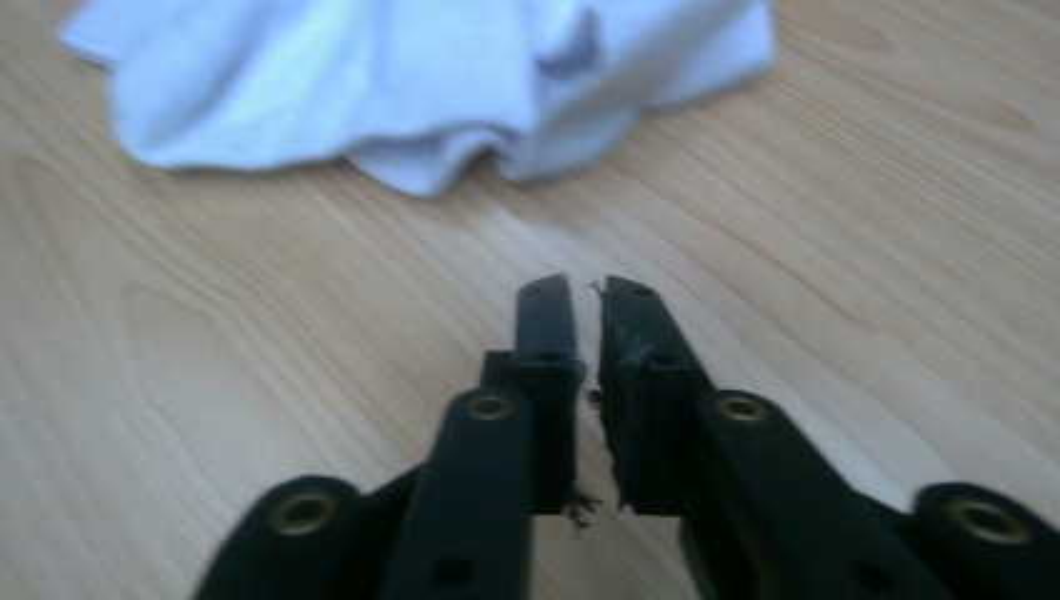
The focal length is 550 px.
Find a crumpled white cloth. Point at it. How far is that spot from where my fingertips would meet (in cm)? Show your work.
Where the fingertips would meet: pixel (572, 331), depth ≈ 11.2 cm
Crumpled white cloth: pixel (426, 86), depth ≈ 15.1 cm
Forward = object depth − fingertip depth = 15.1 − 11.2 = 3.9 cm
Right of the fingertips ≈ -3.7 cm
Down from the fingertips ≈ -6.6 cm
Straight-line distance = √(forward² + right² + down²) = √(3.9² + (-3.7)² + (-6.6)²) = 8.5 cm
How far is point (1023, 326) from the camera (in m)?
0.144
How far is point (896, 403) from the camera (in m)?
0.135
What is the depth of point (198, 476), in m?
0.126
